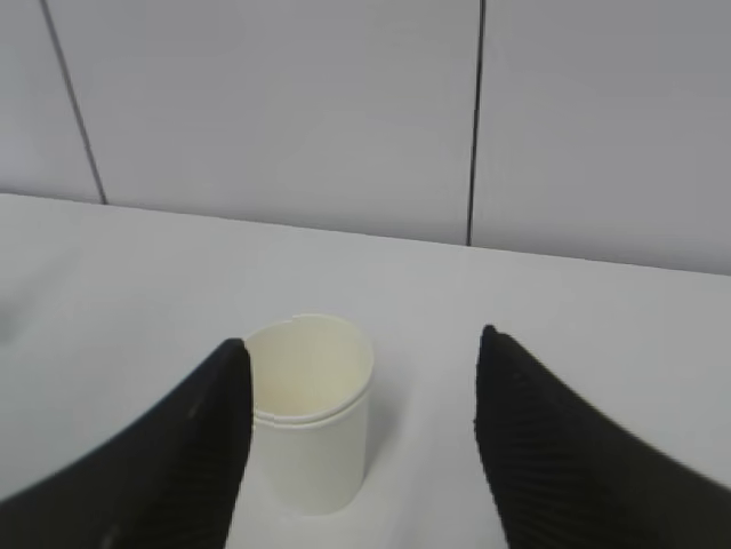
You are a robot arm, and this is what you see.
Determine if the end effector, advanced 400 millimeters along its pointing direction, would still be short of the paper cup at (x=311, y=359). Return JSON.
=> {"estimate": false}
Tell me whether the paper cup is left or right of the end effector. Return JSON.
=> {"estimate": "left"}
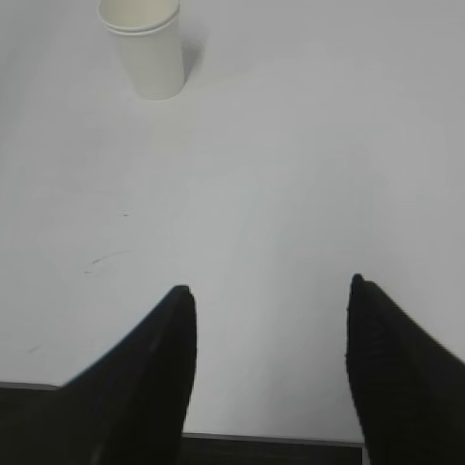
Determine if the end effector, advanced 500 millimeters along its pointing direction, would still be short of the paper cup. Return JSON.
=> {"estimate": false}
Tell me whether the paper cup is left or right of the end effector. Return JSON.
=> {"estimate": "left"}
